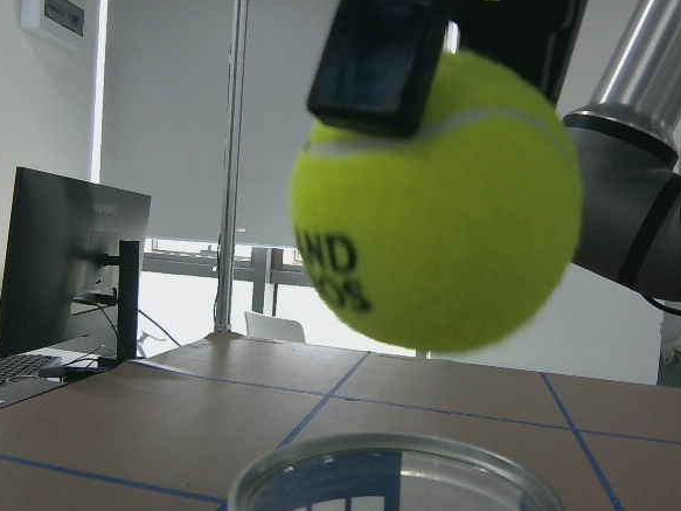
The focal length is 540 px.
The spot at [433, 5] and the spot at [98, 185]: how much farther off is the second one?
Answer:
103.5 cm
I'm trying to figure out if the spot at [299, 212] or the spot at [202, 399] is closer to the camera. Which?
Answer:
the spot at [299, 212]
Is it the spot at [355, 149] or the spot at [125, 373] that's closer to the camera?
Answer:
the spot at [355, 149]
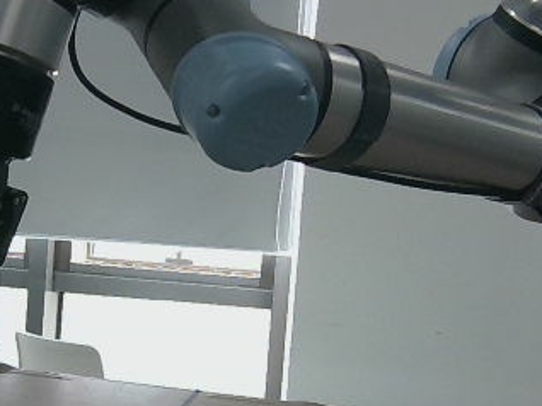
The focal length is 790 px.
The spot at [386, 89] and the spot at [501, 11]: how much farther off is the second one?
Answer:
17.9 cm
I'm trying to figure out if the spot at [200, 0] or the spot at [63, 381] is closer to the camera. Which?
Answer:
the spot at [200, 0]
